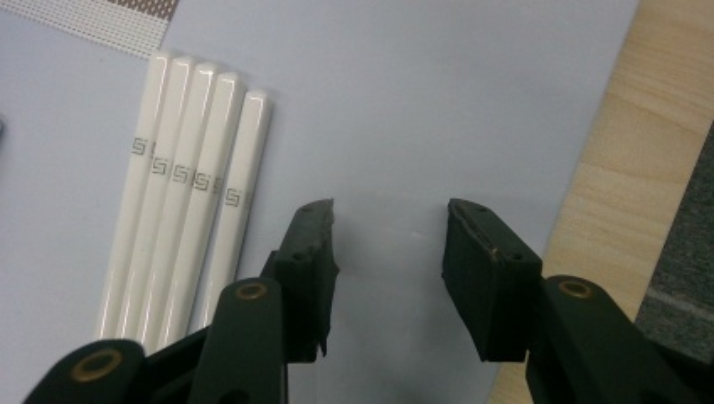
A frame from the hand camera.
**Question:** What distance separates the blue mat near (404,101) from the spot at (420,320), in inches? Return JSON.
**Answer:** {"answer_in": 2.6}

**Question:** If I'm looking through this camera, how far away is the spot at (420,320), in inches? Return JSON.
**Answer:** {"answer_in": 4.3}

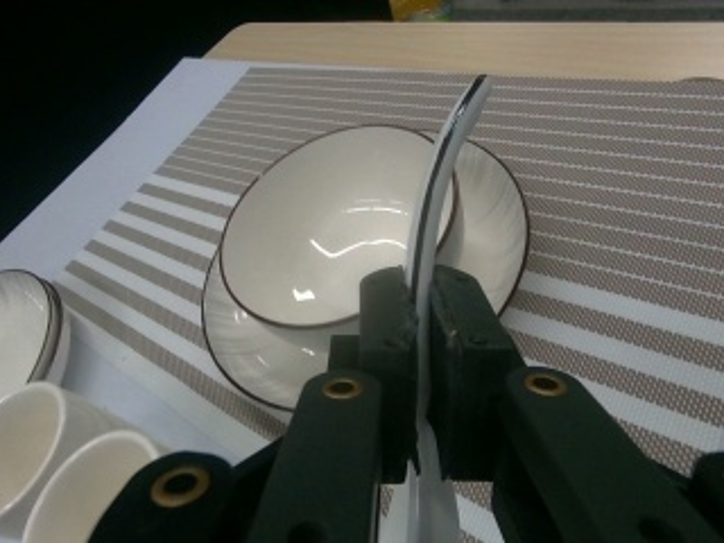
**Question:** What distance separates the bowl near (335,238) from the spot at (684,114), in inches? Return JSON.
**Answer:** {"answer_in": 8.2}

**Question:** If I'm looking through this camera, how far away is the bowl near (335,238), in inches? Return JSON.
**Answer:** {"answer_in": 10.9}

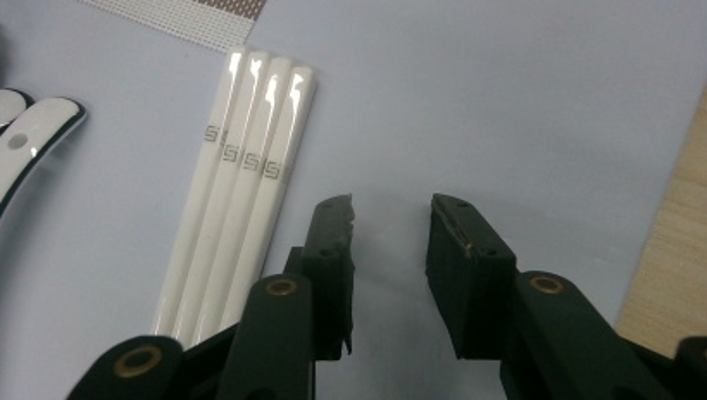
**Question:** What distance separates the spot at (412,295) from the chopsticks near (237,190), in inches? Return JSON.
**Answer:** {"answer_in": 2.4}

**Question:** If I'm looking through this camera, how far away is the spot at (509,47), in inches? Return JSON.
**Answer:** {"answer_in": 4.6}

